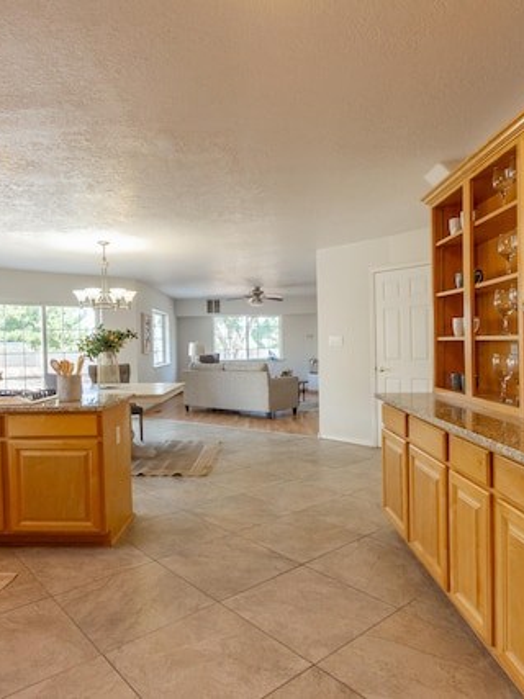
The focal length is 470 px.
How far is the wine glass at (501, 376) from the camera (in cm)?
263.5
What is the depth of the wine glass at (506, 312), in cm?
256.1
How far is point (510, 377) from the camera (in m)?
2.443
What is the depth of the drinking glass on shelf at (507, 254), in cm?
246.1
